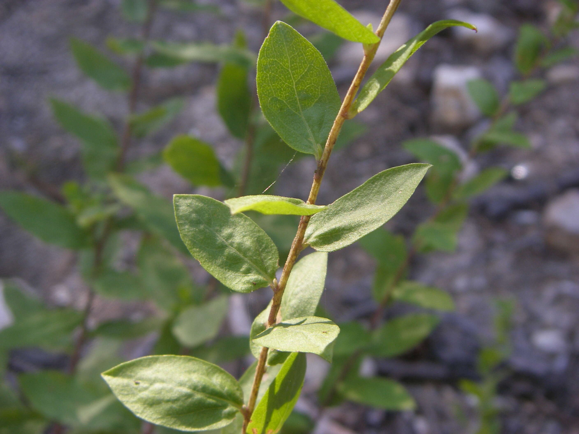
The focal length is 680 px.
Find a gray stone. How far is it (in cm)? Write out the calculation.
Position in the image: (453, 96)
Endpoints: (453, 128), (454, 65)
Size in the image = sqrt((454 - 453)**2 + (128 - 65)**2) = 63 px
Physical size ~ 3.1 cm
Depth = focal length * physical size / size in the image = 680 * 3.1 / 63 = 33.5 cm
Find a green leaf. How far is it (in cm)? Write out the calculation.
Position in the image: (296, 89)
Endpoints: (277, 21), (316, 158)
Size in the image = sqrt((316 - 277)**2 + (158 - 21)**2) = 142 px
Physical size ~ 3.1 cm
Depth = focal length * physical size / size in the image = 680 * 3.1 / 142 = 14.8 cm
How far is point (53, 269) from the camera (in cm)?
28.5
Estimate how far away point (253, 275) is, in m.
0.152
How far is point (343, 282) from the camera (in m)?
0.294
